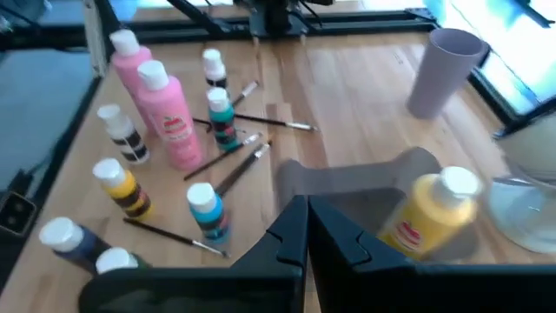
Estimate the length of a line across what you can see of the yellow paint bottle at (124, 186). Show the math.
True span ≈ 3.2 cm
Opposite edges: (112, 197), (134, 178)
Apparent span = √((134 - 112)² + (197 - 178)²) = 29 px
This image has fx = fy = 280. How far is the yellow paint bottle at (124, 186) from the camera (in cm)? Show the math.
Distance = focal length · true span / apparent span = 280 · 3.2 / 29 = 30.9 cm
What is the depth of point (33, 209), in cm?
36.7
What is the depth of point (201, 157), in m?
0.431
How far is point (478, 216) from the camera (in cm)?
38.2
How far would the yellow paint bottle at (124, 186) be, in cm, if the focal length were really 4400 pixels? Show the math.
Distance = focal length · true span / apparent span = 4400 · 3.2 / 29 = 485.5 cm
